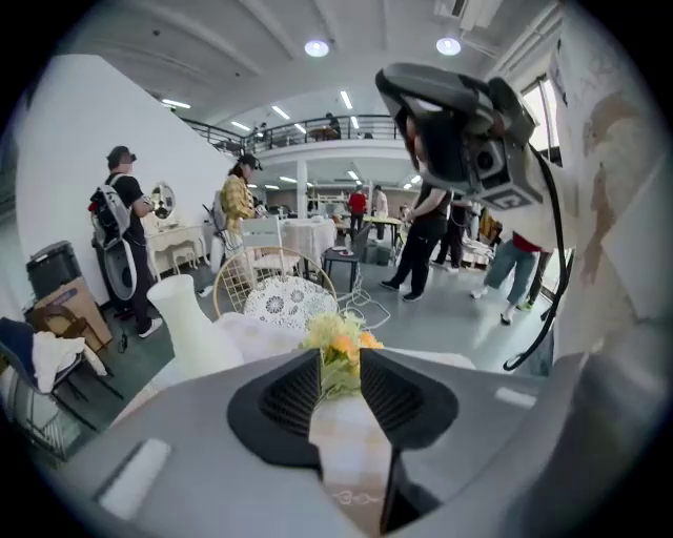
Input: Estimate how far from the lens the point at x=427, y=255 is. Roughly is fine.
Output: 139cm.
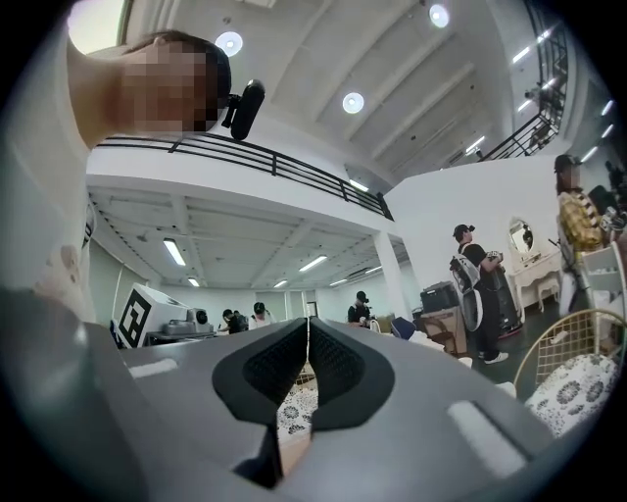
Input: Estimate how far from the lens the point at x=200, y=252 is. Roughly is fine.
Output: 298cm.
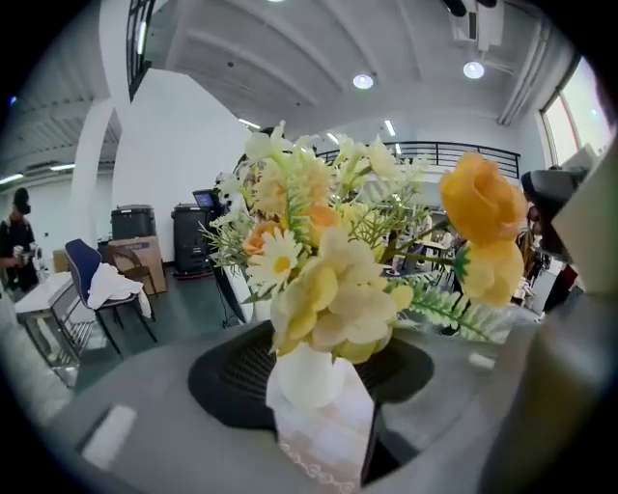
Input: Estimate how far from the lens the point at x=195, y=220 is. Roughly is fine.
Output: 163cm.
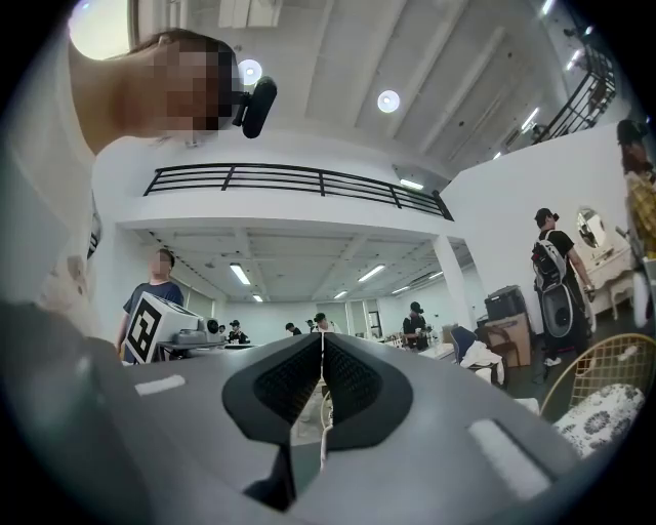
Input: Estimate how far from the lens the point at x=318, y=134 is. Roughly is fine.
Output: 323cm.
